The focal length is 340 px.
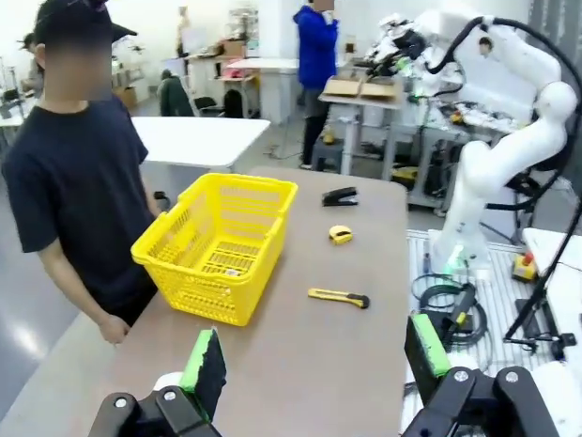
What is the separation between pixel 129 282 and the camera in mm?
842

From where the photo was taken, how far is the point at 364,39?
13.893ft

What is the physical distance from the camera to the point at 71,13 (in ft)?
1.54

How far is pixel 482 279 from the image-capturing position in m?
0.99

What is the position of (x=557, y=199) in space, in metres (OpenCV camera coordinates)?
(2.961, -0.222, 2.960)

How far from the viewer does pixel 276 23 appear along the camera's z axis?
362.9 cm

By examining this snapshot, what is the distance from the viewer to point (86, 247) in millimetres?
724

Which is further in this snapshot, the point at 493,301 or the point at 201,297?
the point at 493,301

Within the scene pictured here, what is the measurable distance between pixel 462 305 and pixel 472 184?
352mm

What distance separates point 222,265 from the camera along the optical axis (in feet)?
2.81

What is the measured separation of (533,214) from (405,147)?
4.435ft

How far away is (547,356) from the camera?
723 mm

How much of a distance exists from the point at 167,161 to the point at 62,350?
1281mm

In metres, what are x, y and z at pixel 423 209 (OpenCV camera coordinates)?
(1.062, -0.077, 2.584)

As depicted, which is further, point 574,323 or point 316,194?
point 316,194

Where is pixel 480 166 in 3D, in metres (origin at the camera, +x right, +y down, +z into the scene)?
(0.545, -0.150, 0.869)

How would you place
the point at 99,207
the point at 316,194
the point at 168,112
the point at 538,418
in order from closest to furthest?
the point at 538,418, the point at 99,207, the point at 316,194, the point at 168,112

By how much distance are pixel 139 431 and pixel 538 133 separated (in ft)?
3.41

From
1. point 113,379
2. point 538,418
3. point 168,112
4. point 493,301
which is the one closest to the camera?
point 538,418

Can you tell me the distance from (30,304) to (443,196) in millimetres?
3183

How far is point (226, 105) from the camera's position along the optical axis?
4.17 m

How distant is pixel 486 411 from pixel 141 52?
6040 millimetres
